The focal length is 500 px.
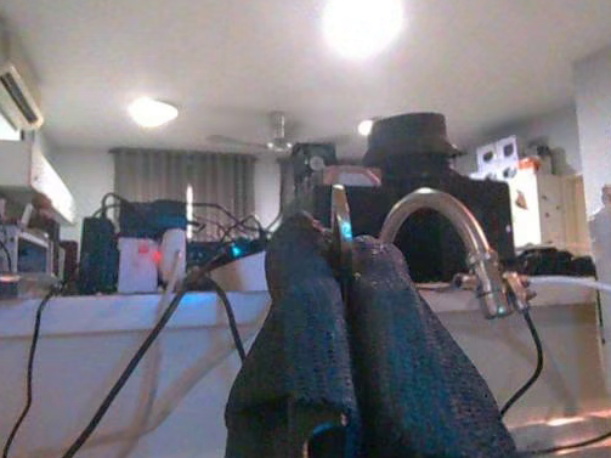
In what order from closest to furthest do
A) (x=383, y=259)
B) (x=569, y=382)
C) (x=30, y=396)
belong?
(x=383, y=259)
(x=30, y=396)
(x=569, y=382)

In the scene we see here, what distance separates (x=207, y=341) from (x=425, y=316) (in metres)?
0.480

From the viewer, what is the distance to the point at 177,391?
512 mm

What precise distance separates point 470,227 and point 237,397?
1.195 feet

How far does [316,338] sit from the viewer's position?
0.066m

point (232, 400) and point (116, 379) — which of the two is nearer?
point (232, 400)

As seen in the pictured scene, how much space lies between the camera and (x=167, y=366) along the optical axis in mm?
510

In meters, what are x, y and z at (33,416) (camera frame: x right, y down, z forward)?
(-0.259, 0.179, 0.460)

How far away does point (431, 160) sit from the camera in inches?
31.25

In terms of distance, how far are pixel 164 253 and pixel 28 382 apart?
17.8 centimetres

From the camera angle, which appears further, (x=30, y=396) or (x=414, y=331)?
(x=30, y=396)

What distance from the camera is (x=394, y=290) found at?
78 millimetres

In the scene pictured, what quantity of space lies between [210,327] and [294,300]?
0.472 m

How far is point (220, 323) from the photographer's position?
52.1 centimetres

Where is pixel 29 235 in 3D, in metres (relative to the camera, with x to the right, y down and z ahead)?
(-0.536, 0.012, 0.943)

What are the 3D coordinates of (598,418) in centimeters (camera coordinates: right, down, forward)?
(41.0, 26.6, 68.7)

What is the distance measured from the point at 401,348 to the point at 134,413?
0.500m

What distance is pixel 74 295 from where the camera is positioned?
49.2 centimetres

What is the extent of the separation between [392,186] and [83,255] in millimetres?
458

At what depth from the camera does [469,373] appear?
6.6cm

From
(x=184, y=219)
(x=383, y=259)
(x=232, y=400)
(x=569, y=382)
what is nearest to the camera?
(x=232, y=400)

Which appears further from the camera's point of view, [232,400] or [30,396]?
[30,396]

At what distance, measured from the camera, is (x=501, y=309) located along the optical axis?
372mm
